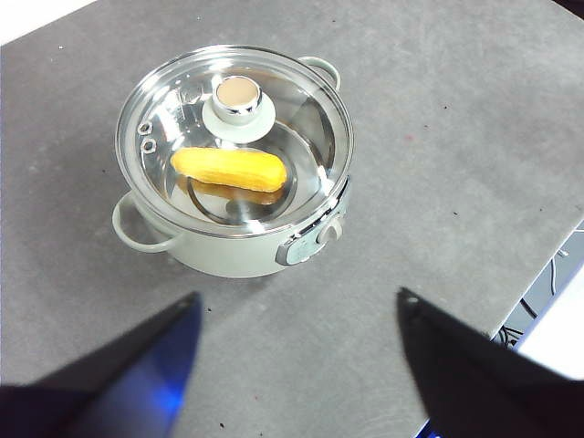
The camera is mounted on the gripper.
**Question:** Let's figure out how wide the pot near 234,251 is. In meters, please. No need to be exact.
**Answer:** approximately 0.23 m

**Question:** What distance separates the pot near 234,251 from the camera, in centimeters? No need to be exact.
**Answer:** approximately 40 cm

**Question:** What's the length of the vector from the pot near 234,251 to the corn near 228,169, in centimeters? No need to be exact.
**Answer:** approximately 10 cm

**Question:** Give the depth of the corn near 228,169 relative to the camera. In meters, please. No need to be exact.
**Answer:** approximately 0.45 m

